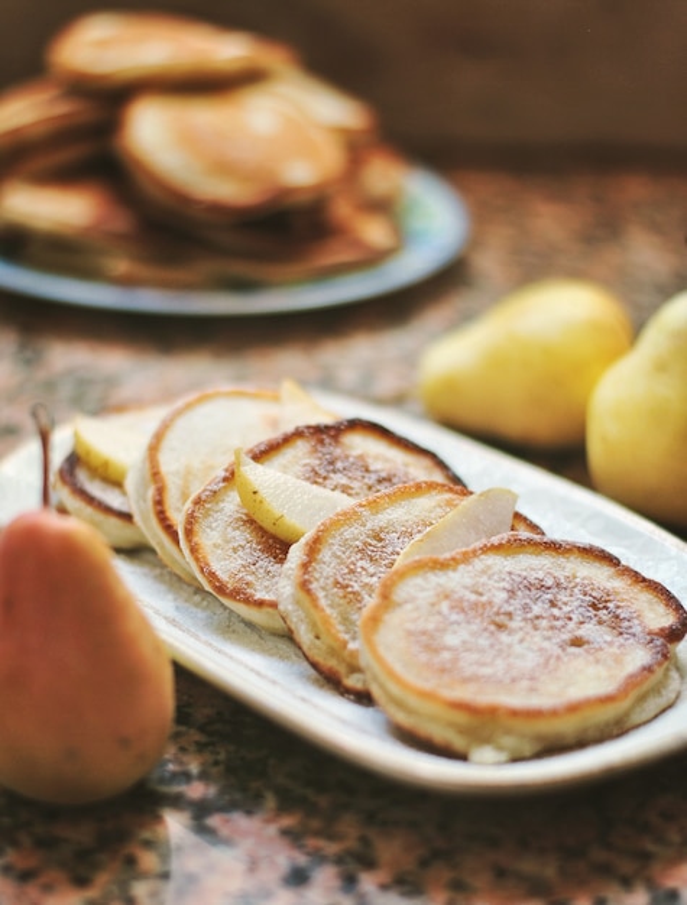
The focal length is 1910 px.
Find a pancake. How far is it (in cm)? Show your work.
Location: (304, 459)
Edge pixels: (194, 571), (397, 435)
Span in pixels = sqrt((397 - 194)^2 + (571 - 435)^2) = 244 px
Physical span: about 7.2 cm
Distance from the camera = focal length * physical span / span in pixels = 1910 * 7.2 / 244 = 56.4 cm
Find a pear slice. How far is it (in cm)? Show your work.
Location: (464, 525)
Edge pixels: (395, 563), (517, 496)
Span in pixels = sqrt((517 - 395)^2 + (563 - 496)^2) = 139 px
Physical span: about 3.9 cm
Distance from the camera = focal length * physical span / span in pixels = 1910 * 3.9 / 139 = 53.6 cm
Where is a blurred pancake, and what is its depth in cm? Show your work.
Location: (156, 52)
Edge pixels: (47, 49), (295, 55)
Span in pixels = sqrt((295 - 47)^2 + (55 - 49)^2) = 248 px
Physical span: about 11.5 cm
Distance from the camera = focal length * physical span / span in pixels = 1910 * 11.5 / 248 = 88.6 cm
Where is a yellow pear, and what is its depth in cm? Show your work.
Location: (527, 365)
Edge pixels: (430, 414), (625, 311)
Span in pixels = sqrt((625 - 430)^2 + (414 - 311)^2) = 221 px
Physical span: about 8.0 cm
Distance from the camera = focal length * physical span / span in pixels = 1910 * 8.0 / 221 = 69.1 cm
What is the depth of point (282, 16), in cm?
100.9
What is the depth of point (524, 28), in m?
1.008
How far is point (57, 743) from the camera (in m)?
0.482
